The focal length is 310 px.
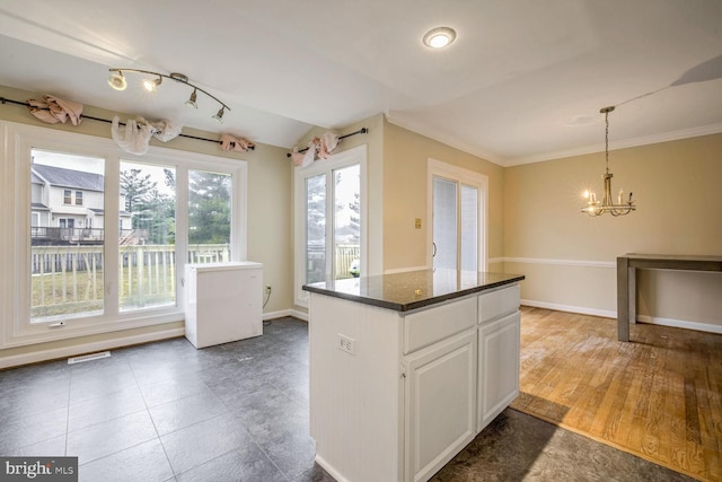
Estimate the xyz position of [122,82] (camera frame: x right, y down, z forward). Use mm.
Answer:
(-1859, -1231, 2416)

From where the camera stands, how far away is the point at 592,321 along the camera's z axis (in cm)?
444

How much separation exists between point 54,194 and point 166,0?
8.17ft

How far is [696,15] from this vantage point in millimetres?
1885

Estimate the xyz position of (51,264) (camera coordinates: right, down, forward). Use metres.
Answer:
(-3.11, 0.24, 3.12)

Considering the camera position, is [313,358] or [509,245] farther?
[509,245]

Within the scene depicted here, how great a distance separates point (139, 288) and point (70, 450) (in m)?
2.16

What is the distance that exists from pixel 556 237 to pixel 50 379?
254 inches

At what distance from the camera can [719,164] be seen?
382 cm

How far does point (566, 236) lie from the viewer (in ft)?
16.3

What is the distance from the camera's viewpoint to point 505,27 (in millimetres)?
1995

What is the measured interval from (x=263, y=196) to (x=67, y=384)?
9.46 ft

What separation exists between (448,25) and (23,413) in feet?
12.6

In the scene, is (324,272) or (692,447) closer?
(692,447)

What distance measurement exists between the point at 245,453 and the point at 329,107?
3059mm

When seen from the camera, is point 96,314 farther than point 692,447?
Yes

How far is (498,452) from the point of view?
177cm

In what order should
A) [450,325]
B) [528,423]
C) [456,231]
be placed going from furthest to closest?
1. [456,231]
2. [528,423]
3. [450,325]

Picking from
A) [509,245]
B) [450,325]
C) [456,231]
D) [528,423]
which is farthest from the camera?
[509,245]

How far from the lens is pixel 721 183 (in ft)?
12.5

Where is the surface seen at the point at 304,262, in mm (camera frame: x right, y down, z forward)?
(-856, 322, 4656)

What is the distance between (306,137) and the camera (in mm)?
4574

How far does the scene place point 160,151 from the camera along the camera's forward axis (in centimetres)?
366
